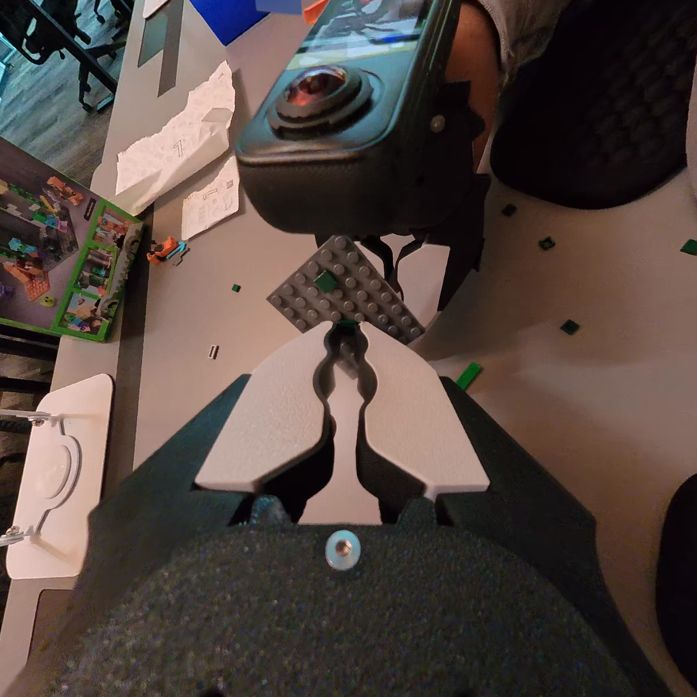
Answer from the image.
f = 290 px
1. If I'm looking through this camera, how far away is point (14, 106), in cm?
361.1 cm.
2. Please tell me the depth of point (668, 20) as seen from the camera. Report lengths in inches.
Estimated at 8.4 in.
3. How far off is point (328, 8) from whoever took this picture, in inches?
I'd estimate 3.9 in.
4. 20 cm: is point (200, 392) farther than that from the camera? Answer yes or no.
yes
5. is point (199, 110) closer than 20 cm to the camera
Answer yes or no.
no
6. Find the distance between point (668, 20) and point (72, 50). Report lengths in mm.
Around 3566 mm, point to point.
